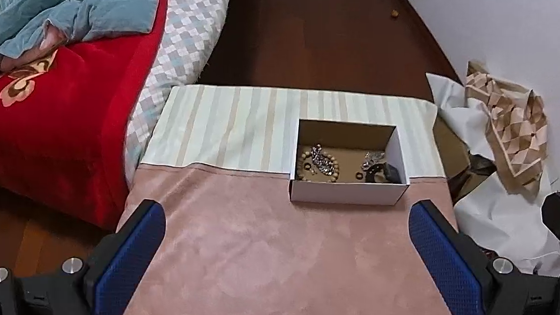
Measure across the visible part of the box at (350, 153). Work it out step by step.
Actual span ≈ 13.8 cm
Edges: (348, 204), (352, 123)
Apparent span = √((352 - 348)² + (204 - 123)²) = 81 px
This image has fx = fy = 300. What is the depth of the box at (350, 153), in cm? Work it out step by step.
Depth = focal length × actual span / apparent span = 300 × 13.8 / 81 = 51.1 cm
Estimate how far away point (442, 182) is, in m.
0.498
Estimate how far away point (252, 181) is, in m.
0.499
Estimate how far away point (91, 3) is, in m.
0.681
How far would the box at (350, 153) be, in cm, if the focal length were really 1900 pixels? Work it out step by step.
Depth = focal length × actual span / apparent span = 1900 × 13.8 / 81 = 323.7 cm
